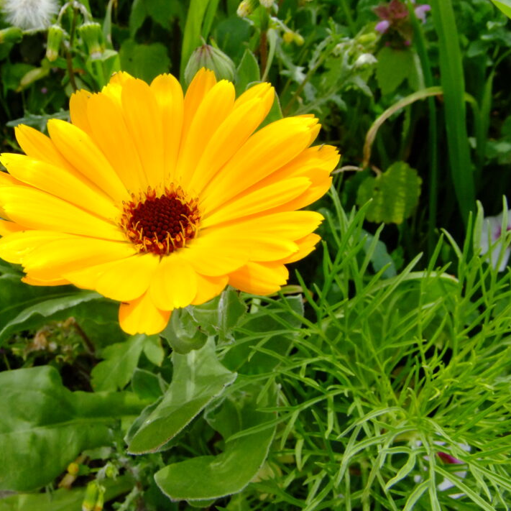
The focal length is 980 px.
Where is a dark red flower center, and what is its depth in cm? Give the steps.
Location: (160, 221)
Edges: (122, 226), (198, 215)
Size in pixels = √((198 - 122)² + (226 - 215)²) = 77 px
Physical size ≈ 1.5 cm
Distance = focal length × physical size / size in pixels = 980 × 1.5 / 77 = 19.1 cm
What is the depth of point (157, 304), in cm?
15.2
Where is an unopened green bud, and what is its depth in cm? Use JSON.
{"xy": [210, 62], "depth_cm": 18.2}
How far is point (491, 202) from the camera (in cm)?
25.0
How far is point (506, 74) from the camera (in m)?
0.260
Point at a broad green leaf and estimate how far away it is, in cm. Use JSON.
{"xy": [14, 431], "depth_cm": 20.0}
